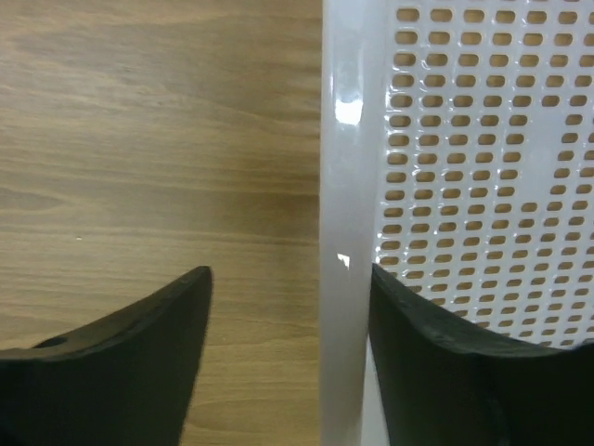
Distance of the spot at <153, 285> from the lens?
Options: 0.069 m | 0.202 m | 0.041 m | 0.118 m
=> 0.202 m
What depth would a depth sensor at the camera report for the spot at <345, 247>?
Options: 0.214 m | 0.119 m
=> 0.119 m
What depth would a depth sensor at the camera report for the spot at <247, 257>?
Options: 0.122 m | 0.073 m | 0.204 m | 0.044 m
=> 0.204 m
